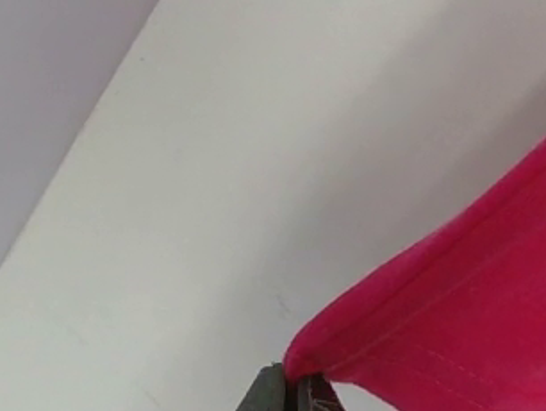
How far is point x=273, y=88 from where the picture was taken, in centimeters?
25.4 cm.
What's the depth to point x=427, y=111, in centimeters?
22.6 cm.
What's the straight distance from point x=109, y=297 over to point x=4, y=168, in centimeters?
6.8 cm.
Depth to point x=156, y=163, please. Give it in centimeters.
28.5 cm.
